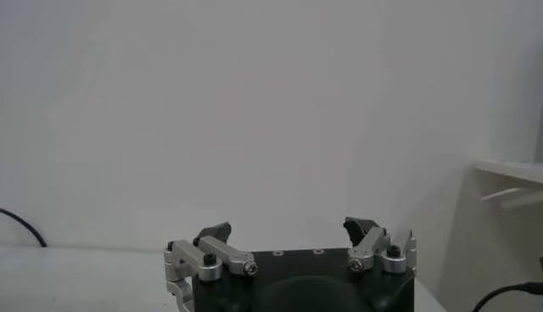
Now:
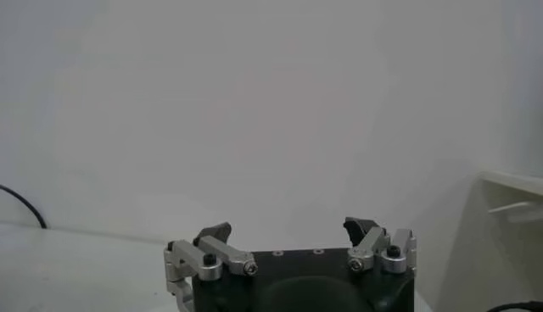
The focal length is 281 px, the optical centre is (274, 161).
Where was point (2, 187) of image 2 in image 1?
[1, 210]
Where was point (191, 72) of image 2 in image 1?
[182, 81]
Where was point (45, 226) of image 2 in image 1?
[45, 245]
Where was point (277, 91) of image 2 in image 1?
[269, 95]
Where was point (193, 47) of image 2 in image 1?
[182, 57]
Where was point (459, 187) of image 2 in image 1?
[453, 178]
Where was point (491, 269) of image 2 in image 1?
[488, 254]
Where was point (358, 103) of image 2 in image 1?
[350, 101]
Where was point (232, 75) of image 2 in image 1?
[223, 81]
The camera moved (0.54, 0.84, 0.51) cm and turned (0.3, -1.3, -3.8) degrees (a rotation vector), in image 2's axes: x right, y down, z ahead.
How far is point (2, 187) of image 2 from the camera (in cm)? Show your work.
Match in image 1: (1, 210)
Lens distortion: small
With the camera's turn undone = (1, 210) rotated by (-0.3, 1.3, 3.8) degrees = (10, 193)
Parallax in x = 10 - 2 = 8 px, too small to triangulate
Depth by eye ~ 54.1 cm
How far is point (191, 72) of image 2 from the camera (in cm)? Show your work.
Match in image 1: (182, 81)
Lens distortion: small
With the camera's turn undone = (182, 81) rotated by (-0.3, 1.3, 3.8) degrees = (195, 77)
Parallax in y = 77 - 72 = 5 px, too small to triangulate
Depth by eye ~ 50.0 cm
